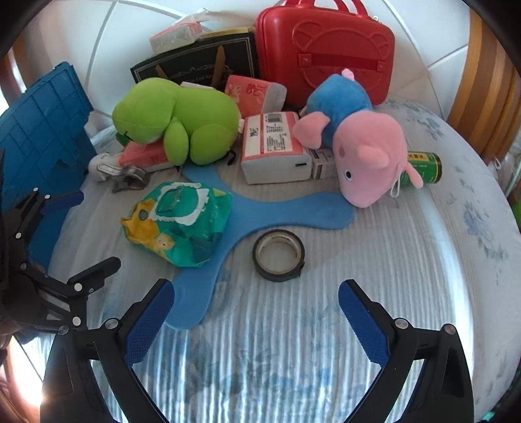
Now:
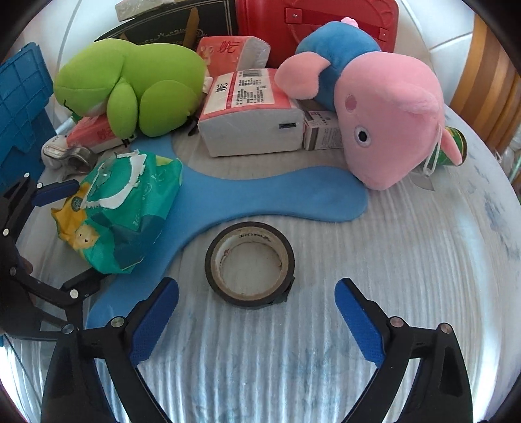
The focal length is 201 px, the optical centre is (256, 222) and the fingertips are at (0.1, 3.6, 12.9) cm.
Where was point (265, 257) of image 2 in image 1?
[287, 250]
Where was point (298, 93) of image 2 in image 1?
[308, 144]
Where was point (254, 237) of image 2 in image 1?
[281, 238]
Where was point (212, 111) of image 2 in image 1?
[250, 155]
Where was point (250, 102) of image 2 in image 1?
[276, 149]
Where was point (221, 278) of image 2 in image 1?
[261, 262]
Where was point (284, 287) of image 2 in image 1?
[298, 266]
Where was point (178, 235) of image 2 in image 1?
[231, 239]
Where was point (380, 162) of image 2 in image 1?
[359, 191]
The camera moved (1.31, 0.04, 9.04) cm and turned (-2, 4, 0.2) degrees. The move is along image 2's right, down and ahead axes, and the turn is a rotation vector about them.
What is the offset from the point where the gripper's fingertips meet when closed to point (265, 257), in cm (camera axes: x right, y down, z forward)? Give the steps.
Same point in image 1: (287, 250)
Lens distortion: small
With the camera's turn undone = (287, 250) rotated by (2, -4, -0.2) degrees = (273, 243)
Shift in y = 243 - 257 = -14 px
Pixels from centre = 243 - 222 = 21 px
Depth = (focal length * move down - pixels from centre * move ahead) / shift = (201 * 0.04 - 21 * 9.04) / (-14) = (8.04 - 189.84) / (-14) = -181.8 / (-14) = 13.0 cm
Right of the camera = (x - centre x) * depth / focal length = (265 - 256) * 13.0 / 201 = 0.6 cm
Down from the camera = (y - centre y) * depth / focal length = (257 - 222) * 13.0 / 201 = 2.3 cm
From the fingertips = (right, down, depth) - fingertips = (0.6, 2.3, 13.0) - (0.1, 3.6, 12.9) = (0.5, -1.3, 0.1) cm
Between the fingers? maybe
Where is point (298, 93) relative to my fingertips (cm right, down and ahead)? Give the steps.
Same point in image 1: (308, 144)
Lens distortion: too large to triangulate
Depth: about 13.2 cm
Right of the camera: about 3.3 cm
Down from the camera: about -10.1 cm
From the fingertips = (right, down, depth) - fingertips = (3.3, -10.1, 13.2) - (0.1, 3.6, 12.9) = (3.2, -13.7, 0.3) cm
Between the fingers? no
